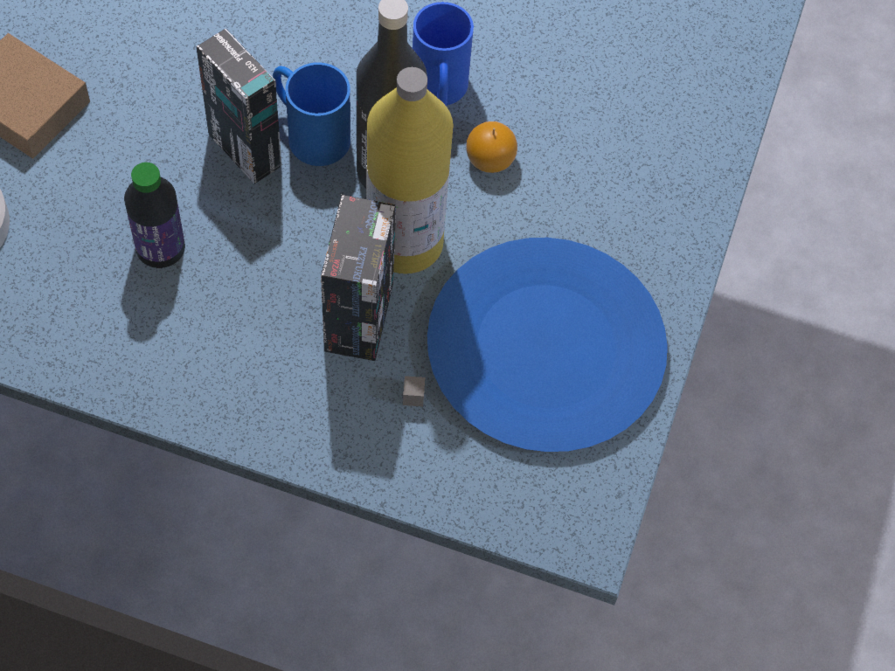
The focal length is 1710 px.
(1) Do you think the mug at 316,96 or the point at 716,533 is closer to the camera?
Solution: The closer one is the mug at 316,96.
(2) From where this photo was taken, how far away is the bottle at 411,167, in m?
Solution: Roughly 1.74 metres from the viewpoint.
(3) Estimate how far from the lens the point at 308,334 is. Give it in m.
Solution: 1.90 metres.
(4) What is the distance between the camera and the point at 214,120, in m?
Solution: Maybe 1.96 metres.
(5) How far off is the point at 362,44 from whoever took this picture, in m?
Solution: I'd estimate 2.08 metres.
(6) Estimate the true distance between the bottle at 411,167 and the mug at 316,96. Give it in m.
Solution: roughly 0.30 metres
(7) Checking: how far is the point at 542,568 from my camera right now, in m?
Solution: Approximately 1.78 metres.
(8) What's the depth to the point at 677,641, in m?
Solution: 2.39 metres.
